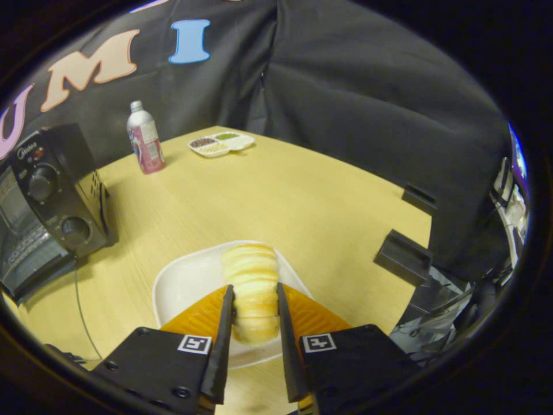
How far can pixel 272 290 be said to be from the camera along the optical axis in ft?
0.43

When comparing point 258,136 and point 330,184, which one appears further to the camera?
point 258,136

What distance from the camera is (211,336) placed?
0.217 ft

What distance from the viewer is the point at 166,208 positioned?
0.819 ft

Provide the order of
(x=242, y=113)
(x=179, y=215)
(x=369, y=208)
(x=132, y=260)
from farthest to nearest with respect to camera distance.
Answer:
(x=242, y=113) → (x=369, y=208) → (x=179, y=215) → (x=132, y=260)

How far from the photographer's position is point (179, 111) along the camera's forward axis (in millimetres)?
534

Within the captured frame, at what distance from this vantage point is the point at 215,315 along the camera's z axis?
8.9cm

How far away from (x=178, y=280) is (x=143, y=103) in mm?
646

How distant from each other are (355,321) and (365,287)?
0.04m

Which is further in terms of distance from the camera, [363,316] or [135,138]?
[135,138]

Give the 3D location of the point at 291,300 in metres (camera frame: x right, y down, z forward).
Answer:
(0.012, 0.072, 0.114)

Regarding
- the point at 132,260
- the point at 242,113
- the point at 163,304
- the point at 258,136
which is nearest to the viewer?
the point at 163,304

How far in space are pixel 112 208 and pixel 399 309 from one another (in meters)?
0.46

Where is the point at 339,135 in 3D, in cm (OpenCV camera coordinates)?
(27.3, -35.3, 72.2)

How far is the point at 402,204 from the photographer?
0.979 feet

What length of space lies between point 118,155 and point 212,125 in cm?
40.4

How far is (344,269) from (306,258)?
46mm

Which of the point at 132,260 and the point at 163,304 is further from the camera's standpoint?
the point at 132,260

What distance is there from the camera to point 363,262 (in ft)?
0.65

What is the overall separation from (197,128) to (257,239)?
2.127ft

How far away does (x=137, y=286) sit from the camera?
146 mm

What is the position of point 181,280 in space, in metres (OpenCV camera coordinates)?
(-0.092, 0.082, 0.156)

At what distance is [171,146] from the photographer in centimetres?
48.8
